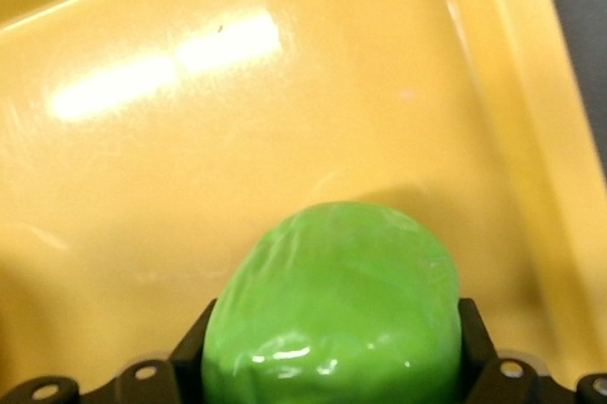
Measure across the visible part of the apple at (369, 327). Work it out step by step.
Real span ≈ 6.2 cm
Edge pixels: (207, 327), (461, 327)
Span in the image = 461 - 207 = 254 px
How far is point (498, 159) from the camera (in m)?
0.169
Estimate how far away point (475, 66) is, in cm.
16.5
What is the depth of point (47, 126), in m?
0.184
